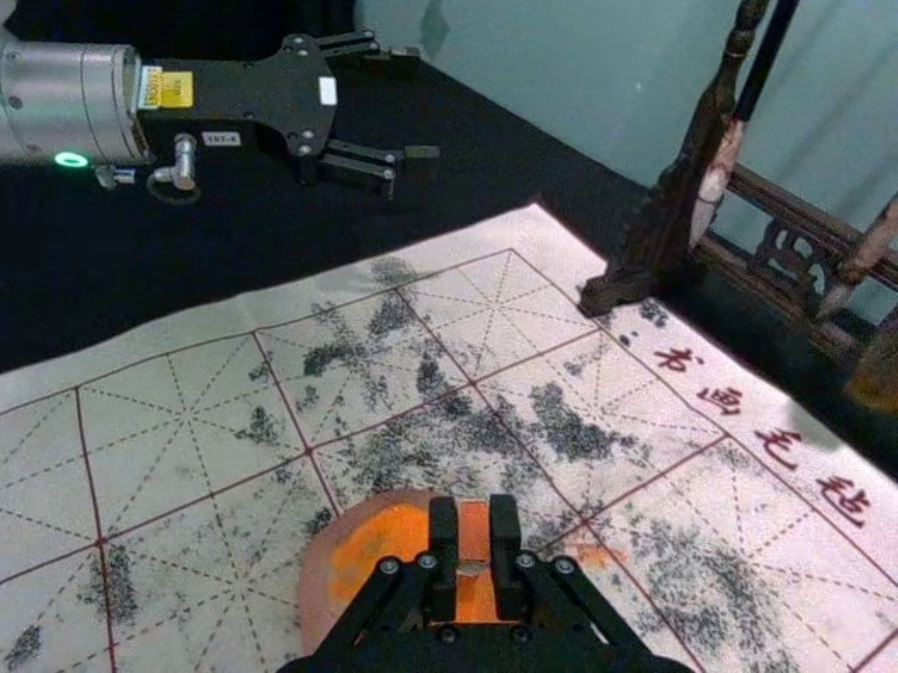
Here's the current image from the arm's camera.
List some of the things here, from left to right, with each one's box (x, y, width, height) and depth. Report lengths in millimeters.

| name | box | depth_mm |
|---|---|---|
| white calligraphy practice cloth | [0, 206, 898, 467] | 267 |
| calligraphy brush | [689, 0, 111, 250] | 286 |
| calligraphy brush | [817, 193, 81, 128] | 229 |
| calligraphy brush | [846, 307, 52, 107] | 231 |

